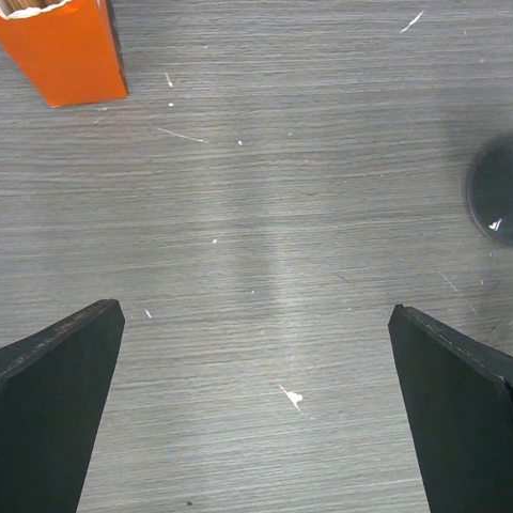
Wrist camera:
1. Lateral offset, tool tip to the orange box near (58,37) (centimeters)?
9.7 centimeters to the left
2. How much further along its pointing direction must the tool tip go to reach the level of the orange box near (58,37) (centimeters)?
around 14.7 centimeters
